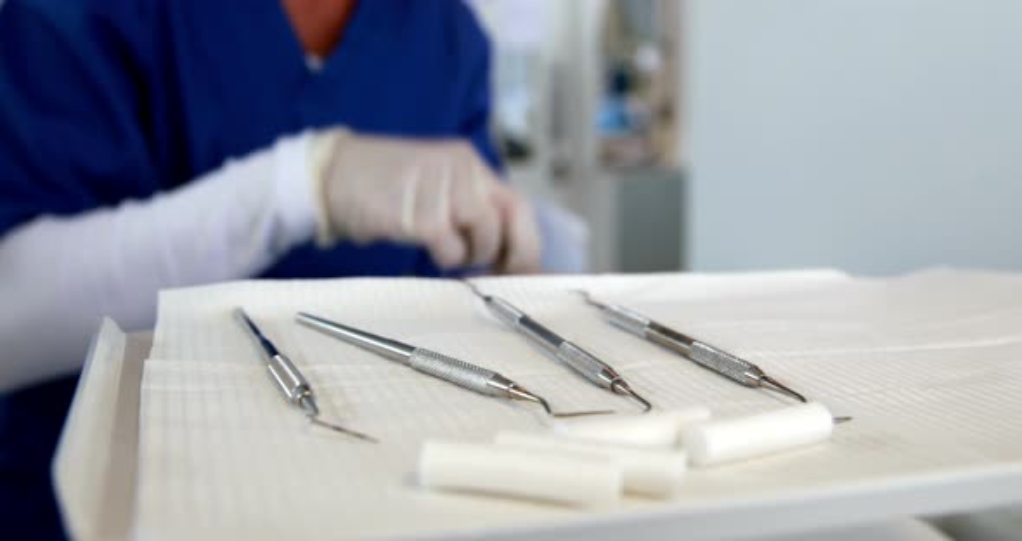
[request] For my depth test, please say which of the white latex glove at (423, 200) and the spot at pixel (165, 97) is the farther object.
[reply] I'd go with the spot at pixel (165, 97).
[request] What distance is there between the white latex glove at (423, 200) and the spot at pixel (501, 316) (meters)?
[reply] That's roughly 0.205 m.
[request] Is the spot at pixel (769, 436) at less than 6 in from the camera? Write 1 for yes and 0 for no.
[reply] 0
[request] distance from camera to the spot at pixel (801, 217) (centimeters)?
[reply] It's 81.3 cm away.
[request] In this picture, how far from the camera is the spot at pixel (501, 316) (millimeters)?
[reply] 451 mm.
